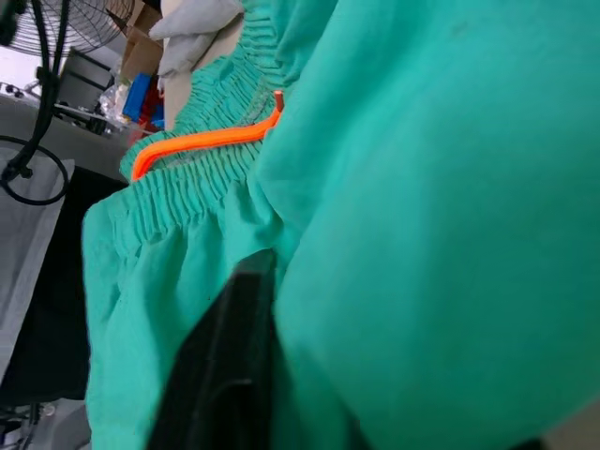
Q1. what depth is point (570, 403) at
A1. 72 millimeters

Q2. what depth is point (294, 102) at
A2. 82 millimeters

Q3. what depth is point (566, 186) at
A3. 69 millimeters

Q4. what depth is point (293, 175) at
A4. 88 millimeters

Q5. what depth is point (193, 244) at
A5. 111 millimeters

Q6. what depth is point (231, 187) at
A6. 112 millimeters

